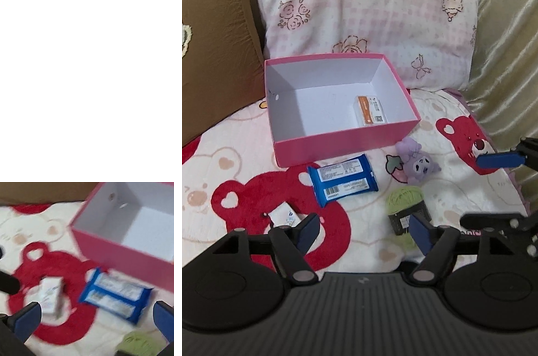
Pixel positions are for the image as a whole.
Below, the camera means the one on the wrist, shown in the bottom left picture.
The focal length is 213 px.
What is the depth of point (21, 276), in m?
0.477
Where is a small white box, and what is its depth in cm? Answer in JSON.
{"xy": [52, 294], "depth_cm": 42.0}
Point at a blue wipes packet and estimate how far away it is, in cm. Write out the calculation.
Pixel: (116, 294)
Endpoints: (86, 283), (145, 307)
Apparent span = sqrt((145 - 86)^2 + (307 - 283)^2) = 64 px
True span: about 12.4 cm
Distance from the camera = focal length * true span / apparent span = 213 * 12.4 / 64 = 41.3 cm
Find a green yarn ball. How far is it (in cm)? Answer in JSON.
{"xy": [139, 344], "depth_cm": 28.9}
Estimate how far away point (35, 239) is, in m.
0.542
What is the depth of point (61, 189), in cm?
56.1
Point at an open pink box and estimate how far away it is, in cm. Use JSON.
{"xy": [140, 253], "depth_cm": 34.0}
